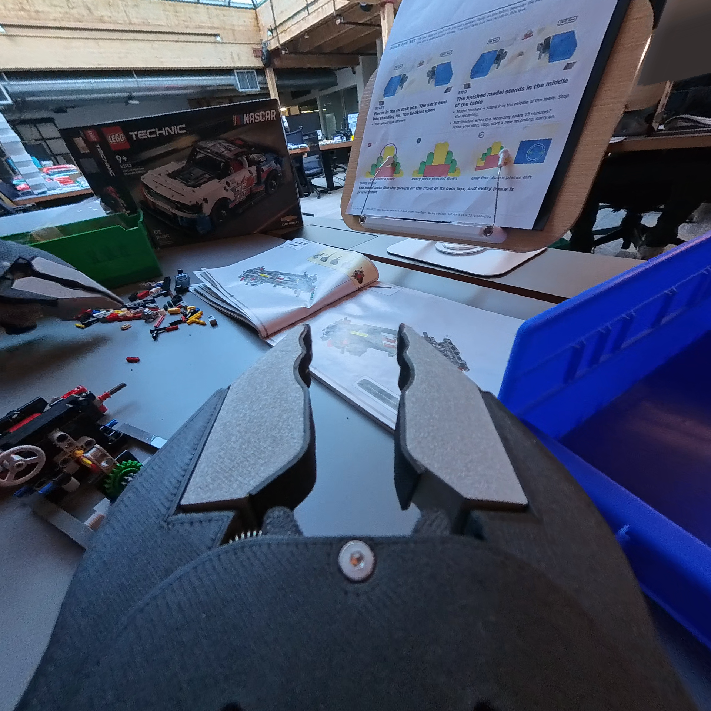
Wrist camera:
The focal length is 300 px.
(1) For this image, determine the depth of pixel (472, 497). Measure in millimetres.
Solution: 63
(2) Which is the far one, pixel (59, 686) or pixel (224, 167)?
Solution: pixel (224, 167)
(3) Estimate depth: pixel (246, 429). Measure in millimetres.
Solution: 79
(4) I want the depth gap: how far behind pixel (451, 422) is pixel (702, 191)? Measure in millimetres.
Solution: 1230
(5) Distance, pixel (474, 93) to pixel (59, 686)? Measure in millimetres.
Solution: 513
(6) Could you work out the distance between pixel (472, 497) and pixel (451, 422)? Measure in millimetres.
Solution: 22
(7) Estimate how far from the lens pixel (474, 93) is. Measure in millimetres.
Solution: 358
